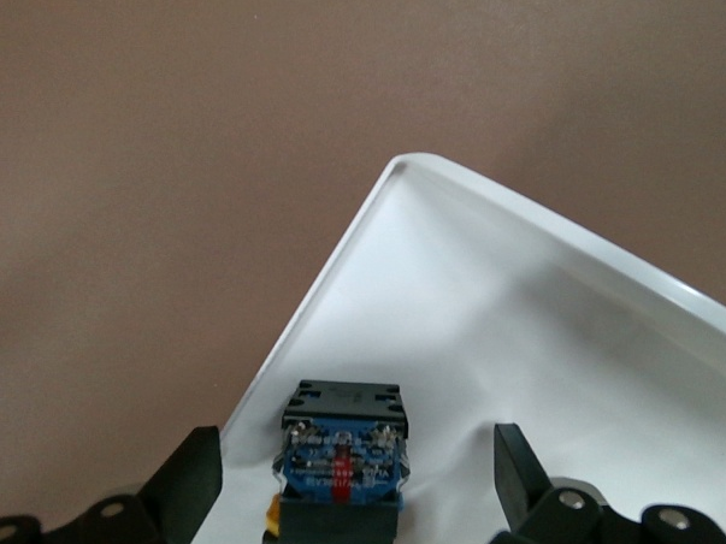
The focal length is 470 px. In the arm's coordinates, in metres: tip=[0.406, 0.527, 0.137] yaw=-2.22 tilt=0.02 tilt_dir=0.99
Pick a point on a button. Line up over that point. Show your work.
Button: pixel (344, 474)
Going straight down, the gripper lands at: (357, 433)
Error right in the picture ≈ 0.000 m
Error up in the picture ≈ 0.007 m (measured in the arm's xy plane; from this camera angle, the point appears below the landing spot)
Picture right, in the arm's axes = (cos(yaw), sin(yaw)) = (cos(-2.22), sin(-2.22)) = (-0.605, -0.797)
Picture up, in the arm's axes = (-sin(yaw), cos(yaw)) = (0.797, -0.605)
Move = error right * picture right + error up * picture up = 0.000 * (-0.605, -0.797) + 0.007 * (0.797, -0.605) = (0.006, -0.004) m
Goal = tip + move = (0.406, 0.527) + (0.006, -0.004) = (0.412, 0.523) m
Distance to move = sqrt(0.006^2 + (-0.004)^2) = 0.007 m
Already lined up (within 0.02 m)? 0.007 < 0.02, so yes
